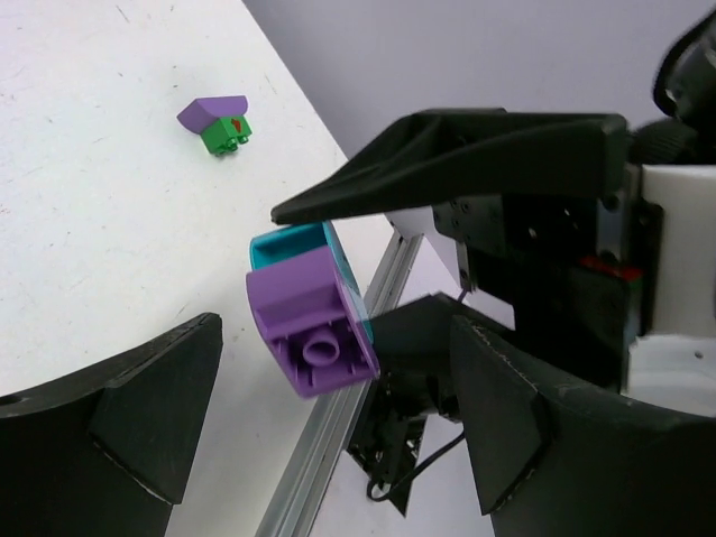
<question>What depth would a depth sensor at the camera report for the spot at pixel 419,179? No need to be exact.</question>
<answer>15 cm</answer>
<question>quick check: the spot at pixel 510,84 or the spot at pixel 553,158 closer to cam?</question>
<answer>the spot at pixel 553,158</answer>
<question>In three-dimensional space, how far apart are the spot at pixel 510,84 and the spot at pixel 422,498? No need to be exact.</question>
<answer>51 cm</answer>
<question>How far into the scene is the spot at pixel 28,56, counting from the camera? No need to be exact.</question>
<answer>30 cm</answer>
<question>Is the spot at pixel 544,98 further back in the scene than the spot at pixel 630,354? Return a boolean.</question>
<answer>true</answer>
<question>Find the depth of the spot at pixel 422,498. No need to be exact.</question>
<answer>51 cm</answer>
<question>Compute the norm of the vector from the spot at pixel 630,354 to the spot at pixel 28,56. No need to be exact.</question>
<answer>40 cm</answer>
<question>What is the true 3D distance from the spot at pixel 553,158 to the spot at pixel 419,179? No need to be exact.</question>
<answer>4 cm</answer>
